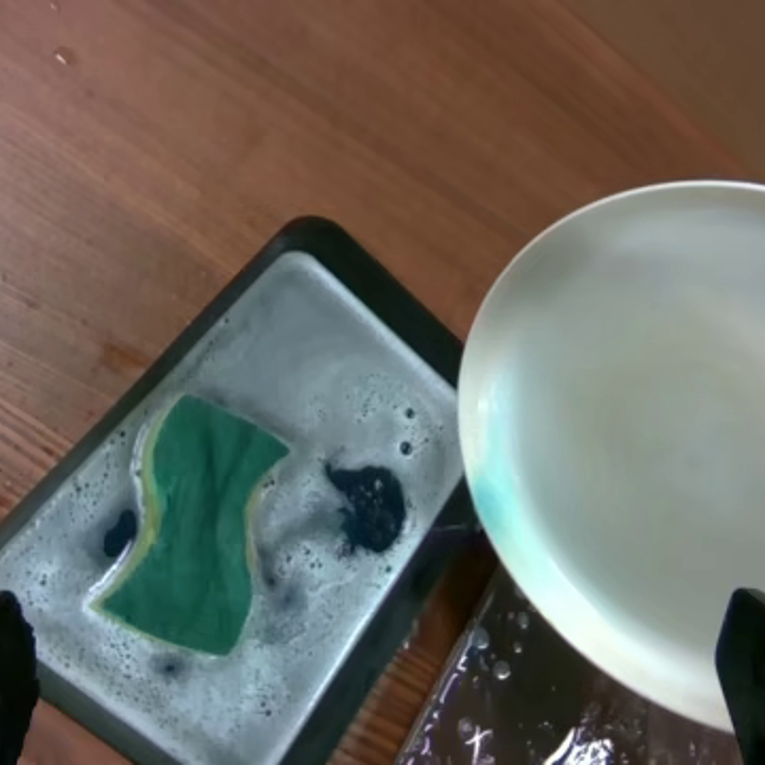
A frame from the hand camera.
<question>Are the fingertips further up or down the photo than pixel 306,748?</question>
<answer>In the photo, the fingertips appear further up.</answer>
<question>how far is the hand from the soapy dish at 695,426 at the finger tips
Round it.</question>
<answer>Estimated at 0.17 metres.</answer>
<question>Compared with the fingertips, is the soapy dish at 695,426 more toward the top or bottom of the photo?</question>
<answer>The soapy dish at 695,426 is nearer the top of the photo than the fingertips.</answer>
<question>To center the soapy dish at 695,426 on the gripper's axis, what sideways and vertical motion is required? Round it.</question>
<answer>Go 0.10 metres right and 0.04 metres down.</answer>
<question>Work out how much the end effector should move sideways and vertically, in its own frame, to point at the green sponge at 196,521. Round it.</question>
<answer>Shift 0.09 metres left and 0.15 metres down.</answer>
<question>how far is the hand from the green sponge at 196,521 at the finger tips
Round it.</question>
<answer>Estimated at 0.28 metres.</answer>
